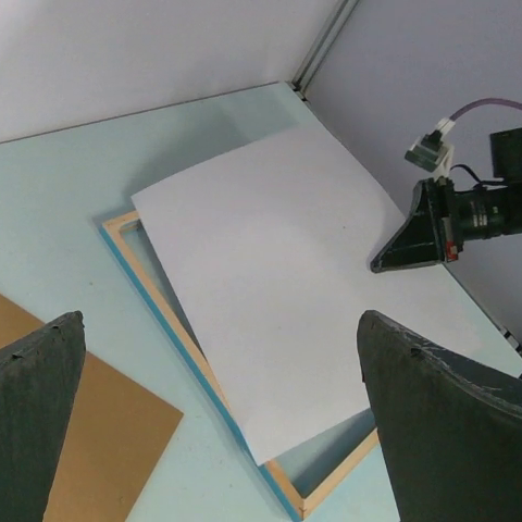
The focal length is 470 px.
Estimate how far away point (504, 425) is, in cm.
7.1
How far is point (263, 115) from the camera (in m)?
0.896
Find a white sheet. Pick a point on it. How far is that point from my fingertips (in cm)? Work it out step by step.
Where the fingertips would meet: pixel (219, 321), depth ≈ 14.9 cm
White sheet: pixel (270, 222), depth ≈ 60.7 cm
Forward = object depth - fingertip depth = 60.7 - 14.9 = 45.8 cm
Right of the fingertips ≈ 6.1 cm
Down from the fingertips ≈ -7.0 cm
Total distance = √(forward² + right² + down²) = √(45.8² + 6.1² + (-7.0)²) = 46.7 cm
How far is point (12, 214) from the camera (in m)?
0.606
